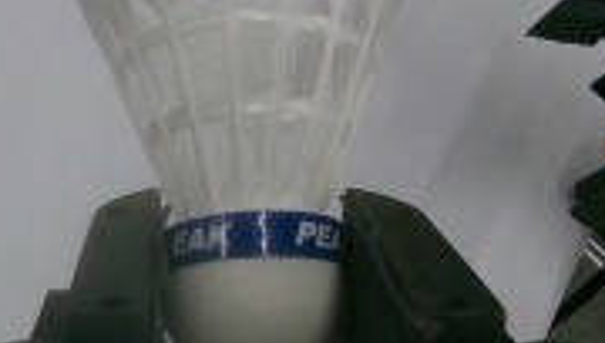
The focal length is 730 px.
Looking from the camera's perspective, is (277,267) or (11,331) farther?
(11,331)

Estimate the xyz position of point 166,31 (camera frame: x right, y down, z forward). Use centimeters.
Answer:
(-1.8, -1.8, 9.3)

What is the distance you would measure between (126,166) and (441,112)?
0.20 m

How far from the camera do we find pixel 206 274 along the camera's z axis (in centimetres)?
9.1

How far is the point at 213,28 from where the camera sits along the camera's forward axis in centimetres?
9.1

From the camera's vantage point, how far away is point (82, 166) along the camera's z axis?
31.4cm

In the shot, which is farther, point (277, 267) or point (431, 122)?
point (431, 122)

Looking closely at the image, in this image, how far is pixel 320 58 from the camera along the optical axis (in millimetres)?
95

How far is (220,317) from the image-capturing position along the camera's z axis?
0.298 feet

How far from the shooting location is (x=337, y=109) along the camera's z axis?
0.320 ft

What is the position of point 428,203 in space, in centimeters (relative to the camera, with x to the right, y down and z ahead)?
(6.6, 1.8, 41.3)

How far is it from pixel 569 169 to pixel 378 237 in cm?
41.9

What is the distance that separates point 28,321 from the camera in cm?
27.7

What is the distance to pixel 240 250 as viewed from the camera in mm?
91

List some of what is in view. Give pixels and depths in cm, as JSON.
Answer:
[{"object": "shuttlecock", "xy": [243, 72], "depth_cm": 9.2}]

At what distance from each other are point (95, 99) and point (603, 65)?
1.206ft

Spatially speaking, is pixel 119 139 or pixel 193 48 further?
pixel 119 139
